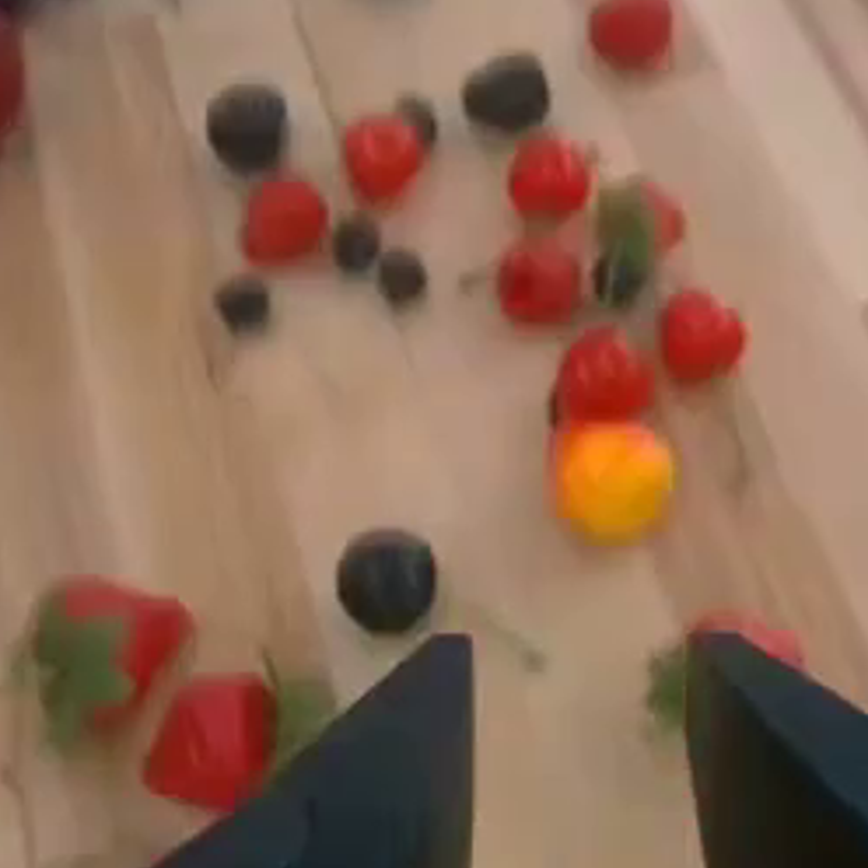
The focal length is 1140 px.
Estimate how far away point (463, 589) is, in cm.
29.1
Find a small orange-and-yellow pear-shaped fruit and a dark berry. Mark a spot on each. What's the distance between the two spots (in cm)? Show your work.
Small orange-and-yellow pear-shaped fruit: at (614, 456), depth ≈ 27.9 cm
Dark berry: at (250, 113), depth ≈ 33.0 cm
Difference across the image ≈ 14.3 cm
Depth difference = 33.0 - 27.9 = 5.1 cm
Total distance = sqrt(difference across the image^2 + depth difference^2) = sqrt(14.3^2 + 5.1^2) = 15.2 cm
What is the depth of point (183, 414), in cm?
30.7
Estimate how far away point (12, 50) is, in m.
0.323
